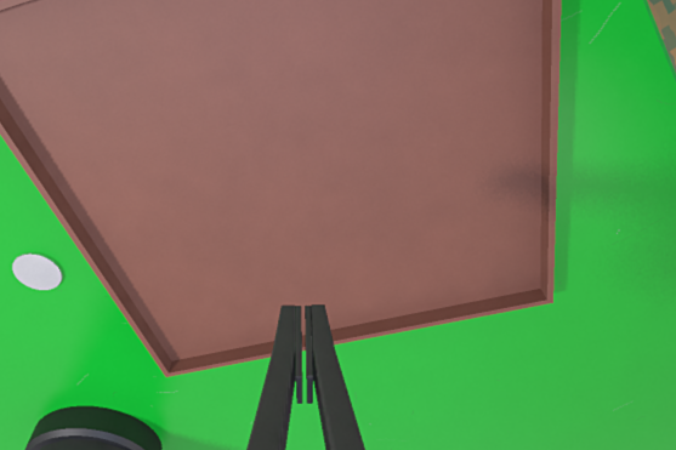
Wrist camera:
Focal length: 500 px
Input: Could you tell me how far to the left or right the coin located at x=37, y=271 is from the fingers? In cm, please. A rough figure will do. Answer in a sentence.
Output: Centering the tool tip on the coin located at x=37, y=271 calls for a sideways translation of 14 centimeters to the left.
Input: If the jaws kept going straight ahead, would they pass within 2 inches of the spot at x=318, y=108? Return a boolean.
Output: true
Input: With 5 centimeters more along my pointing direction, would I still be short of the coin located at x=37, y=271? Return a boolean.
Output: true
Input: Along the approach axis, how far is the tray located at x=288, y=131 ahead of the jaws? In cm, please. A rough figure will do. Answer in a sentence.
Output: Projected onto the approach axis, the distance from the fingertips to the tray located at x=288, y=131 comes to 10 centimeters.
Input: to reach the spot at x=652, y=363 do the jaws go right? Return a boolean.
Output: true
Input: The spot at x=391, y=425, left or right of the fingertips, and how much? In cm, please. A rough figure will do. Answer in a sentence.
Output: The TCP must translate sideways to align with the spot at x=391, y=425, by 6 centimeters to the right.
